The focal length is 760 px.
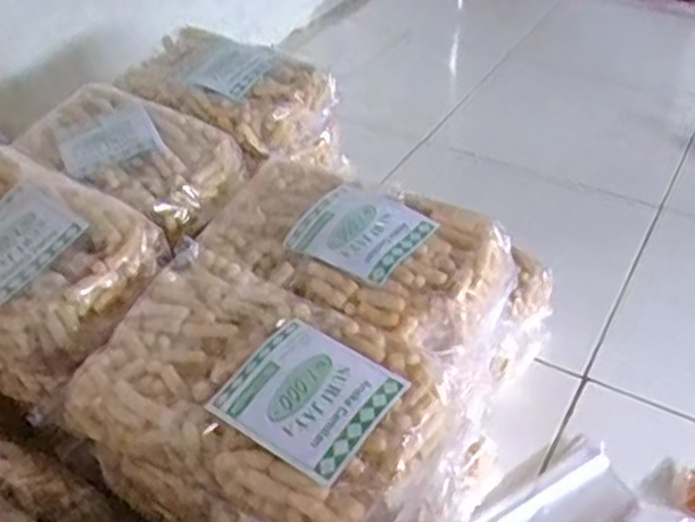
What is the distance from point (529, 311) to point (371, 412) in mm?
407

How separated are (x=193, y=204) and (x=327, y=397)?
10.49 inches

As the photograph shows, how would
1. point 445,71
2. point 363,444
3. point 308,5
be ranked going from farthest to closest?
point 445,71 > point 308,5 > point 363,444

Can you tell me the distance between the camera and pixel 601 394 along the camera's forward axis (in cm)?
87.8

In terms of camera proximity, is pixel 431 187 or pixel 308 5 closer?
pixel 431 187

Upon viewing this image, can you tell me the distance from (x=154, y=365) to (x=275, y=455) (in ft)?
0.406

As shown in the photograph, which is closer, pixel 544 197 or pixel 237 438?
pixel 237 438

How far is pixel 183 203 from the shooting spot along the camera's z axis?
26.86 inches

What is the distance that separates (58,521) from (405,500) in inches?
11.86

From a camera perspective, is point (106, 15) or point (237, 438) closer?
point (237, 438)

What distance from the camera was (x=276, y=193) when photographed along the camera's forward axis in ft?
2.267

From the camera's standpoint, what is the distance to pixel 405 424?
491 millimetres

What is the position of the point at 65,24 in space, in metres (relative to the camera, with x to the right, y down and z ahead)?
(-0.417, -0.349, 1.114)

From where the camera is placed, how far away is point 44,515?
598 millimetres

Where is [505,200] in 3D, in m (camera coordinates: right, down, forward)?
(0.292, -0.111, 1.402)

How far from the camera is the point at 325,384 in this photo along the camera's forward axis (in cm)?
50.3

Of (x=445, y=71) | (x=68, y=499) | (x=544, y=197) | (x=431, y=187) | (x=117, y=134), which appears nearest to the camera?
(x=68, y=499)

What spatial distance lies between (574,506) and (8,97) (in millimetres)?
894

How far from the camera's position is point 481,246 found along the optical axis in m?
0.623

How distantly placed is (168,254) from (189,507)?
0.694ft

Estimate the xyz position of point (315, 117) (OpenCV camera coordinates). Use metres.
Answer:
(-0.035, -0.158, 0.834)

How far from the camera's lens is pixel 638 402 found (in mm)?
868

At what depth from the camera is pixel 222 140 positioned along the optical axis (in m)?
0.740
